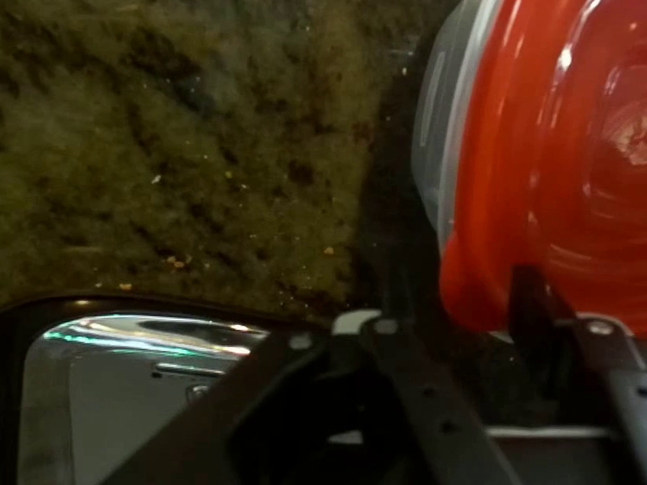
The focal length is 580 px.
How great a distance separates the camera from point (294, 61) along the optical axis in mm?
238

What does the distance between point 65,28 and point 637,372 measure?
20.7 centimetres

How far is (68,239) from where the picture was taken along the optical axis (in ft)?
0.748

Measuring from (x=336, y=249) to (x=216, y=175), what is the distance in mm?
65

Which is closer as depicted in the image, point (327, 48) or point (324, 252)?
point (327, 48)

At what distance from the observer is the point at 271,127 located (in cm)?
24.3

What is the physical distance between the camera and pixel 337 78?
0.807 feet

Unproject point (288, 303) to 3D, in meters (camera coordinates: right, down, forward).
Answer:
(-0.016, 0.028, 0.269)

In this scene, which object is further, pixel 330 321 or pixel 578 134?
pixel 330 321

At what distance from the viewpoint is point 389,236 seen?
27.7 cm

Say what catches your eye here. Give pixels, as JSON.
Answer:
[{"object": "red-lidded container", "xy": [644, 146]}]

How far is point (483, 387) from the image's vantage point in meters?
0.327

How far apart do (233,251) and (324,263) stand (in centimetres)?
4.3

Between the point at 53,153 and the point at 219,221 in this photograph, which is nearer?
the point at 53,153

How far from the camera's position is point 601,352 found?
0.112m

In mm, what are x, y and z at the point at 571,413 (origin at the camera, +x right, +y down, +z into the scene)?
(51, 35, 117)

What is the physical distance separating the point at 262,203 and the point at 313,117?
1.68 inches

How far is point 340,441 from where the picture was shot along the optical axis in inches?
4.80
